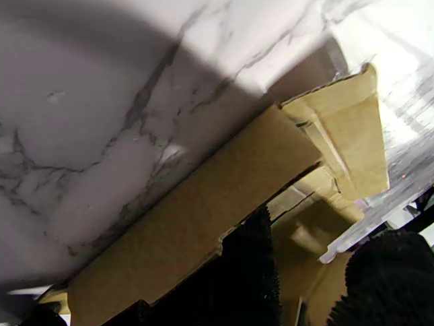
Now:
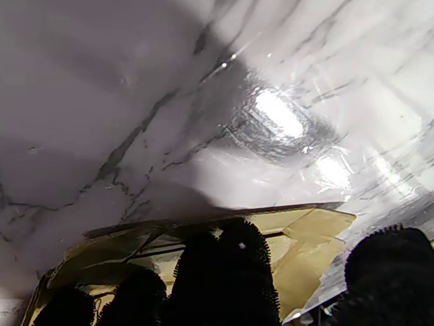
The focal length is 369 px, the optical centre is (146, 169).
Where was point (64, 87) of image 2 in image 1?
[80, 10]
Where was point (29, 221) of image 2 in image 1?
[55, 187]
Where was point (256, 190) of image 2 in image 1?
hidden
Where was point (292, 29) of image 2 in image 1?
out of view
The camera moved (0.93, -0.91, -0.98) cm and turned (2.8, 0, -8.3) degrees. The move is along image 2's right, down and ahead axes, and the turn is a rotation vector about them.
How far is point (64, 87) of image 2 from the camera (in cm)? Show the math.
Same point in image 1: (80, 10)
Lens distortion: small
Corrected for the turn = (80, 10) rotated by (-2.8, 0, 8.3) degrees = (103, 23)
Disparity in y = 23 - 87 = -64 px
Pixels from centre = 23 - 169 = -146 px
Depth = (focal length * move down - pixels from centre * move ahead) / disparity = (369 * (-0.91) - (-146) * (-0.98)) / (-64) = (-335.79 - 143.08) / (-64) = -478.87 / (-64) = 7.5 cm
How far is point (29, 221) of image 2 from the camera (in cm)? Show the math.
Same point in image 1: (55, 187)
Lens distortion: small
Corrected for the turn = (55, 187) rotated by (-2.8, 0, 8.3) degrees = (52, 192)
Disparity in y = 192 - 221 = -29 px
Pixels from centre = 192 - 169 = 23 px
Depth = (focal length * move down - pixels from centre * move ahead) / disparity = (369 * (-0.91) - 23 * (-0.98)) / (-29) = (-335.79 - (-22.54)) / (-29) = -313.25 / (-29) = 10.8 cm
